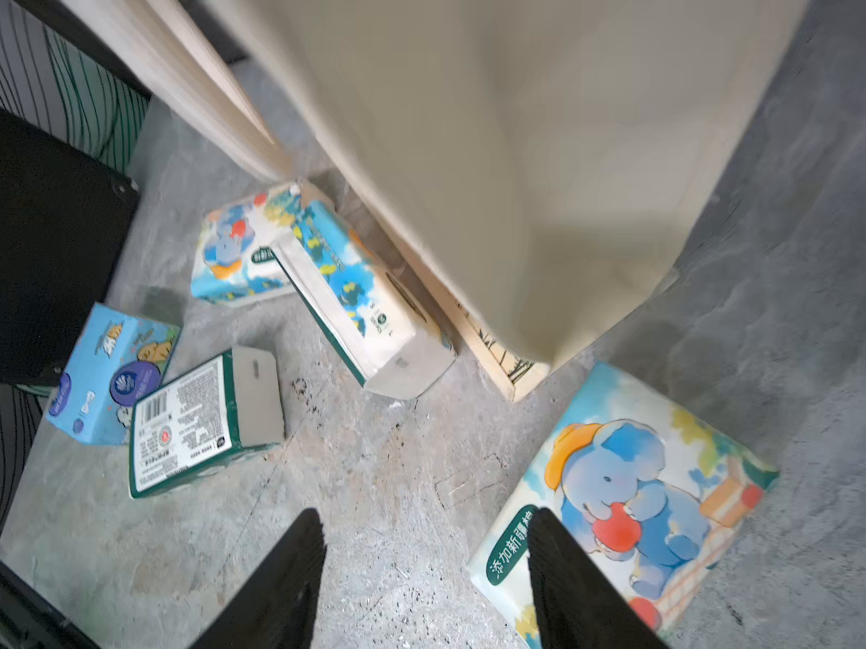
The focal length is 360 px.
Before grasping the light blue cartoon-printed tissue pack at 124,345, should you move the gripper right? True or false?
false
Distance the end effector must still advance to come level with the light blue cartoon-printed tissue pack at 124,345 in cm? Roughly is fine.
roughly 27 centimetres
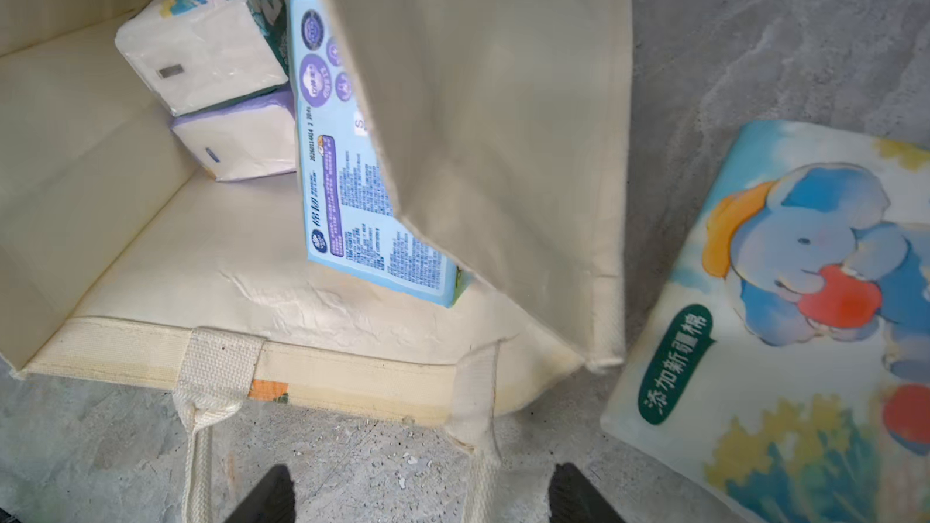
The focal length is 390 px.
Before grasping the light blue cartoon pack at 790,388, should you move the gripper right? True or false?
true
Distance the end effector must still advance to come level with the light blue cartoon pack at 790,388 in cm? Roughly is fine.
roughly 4 centimetres
